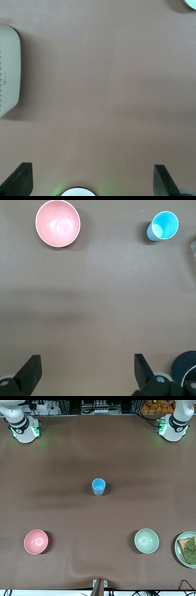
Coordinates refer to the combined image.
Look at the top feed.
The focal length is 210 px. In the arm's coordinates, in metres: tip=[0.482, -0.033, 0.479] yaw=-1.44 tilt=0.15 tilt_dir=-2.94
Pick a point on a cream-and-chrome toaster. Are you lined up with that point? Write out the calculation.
Cream-and-chrome toaster: pixel (4, 69)
Spot straight below the gripper: (100, 81)
Gap right in the picture ≈ -0.232 m
Gap up in the picture ≈ 0.053 m
Picture right, in the arm's axes = (cos(yaw), sin(yaw)) = (cos(-1.44), sin(-1.44)) = (0.130, -0.991)
Picture up, in the arm's axes = (-sin(yaw), cos(yaw)) = (0.991, 0.130)
Move = gap right · picture right + gap up · picture up = -0.232 · (0.130, -0.991) + 0.053 · (0.991, 0.130) = (0.022, 0.237) m
Target = tip + move = (0.482, -0.033) + (0.022, 0.237) = (0.504, 0.204) m
Length of the move = √(0.022² + 0.237²) = 0.238 m
Lined up (within 0.02 m)? 0.238 ≥ 0.02, so no
